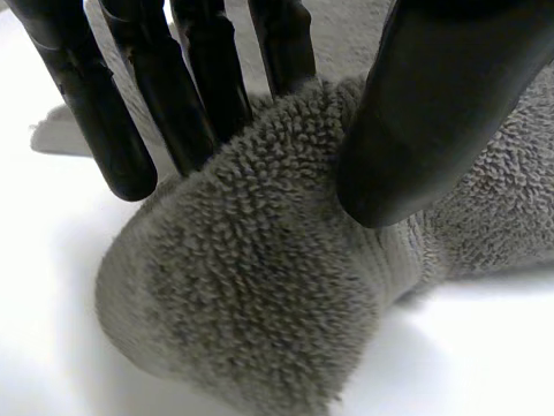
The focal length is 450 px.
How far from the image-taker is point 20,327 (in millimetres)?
233

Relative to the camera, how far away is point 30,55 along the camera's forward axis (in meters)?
0.449

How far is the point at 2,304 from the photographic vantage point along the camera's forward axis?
0.800 feet

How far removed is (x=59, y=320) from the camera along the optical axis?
23.2cm

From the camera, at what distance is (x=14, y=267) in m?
0.260

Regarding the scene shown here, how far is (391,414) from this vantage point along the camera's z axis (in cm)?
17.3

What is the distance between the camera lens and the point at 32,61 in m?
0.439

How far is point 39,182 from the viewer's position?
11.98 inches

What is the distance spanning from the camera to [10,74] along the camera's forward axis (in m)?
0.424
